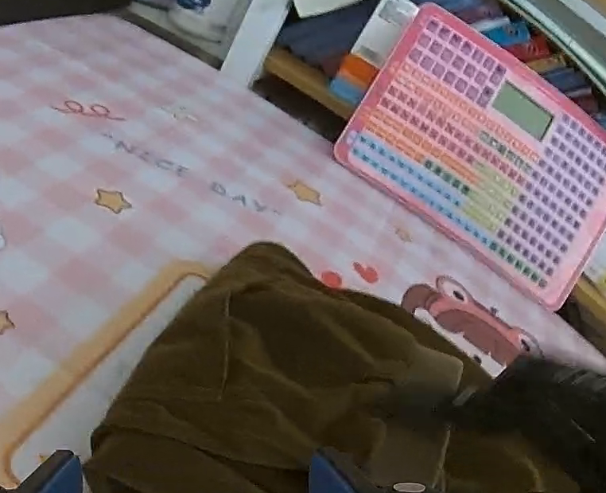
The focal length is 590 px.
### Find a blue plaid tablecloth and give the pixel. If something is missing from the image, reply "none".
none

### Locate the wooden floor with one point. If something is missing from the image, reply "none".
none

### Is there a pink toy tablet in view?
yes

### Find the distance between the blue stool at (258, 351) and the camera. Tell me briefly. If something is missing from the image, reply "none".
none

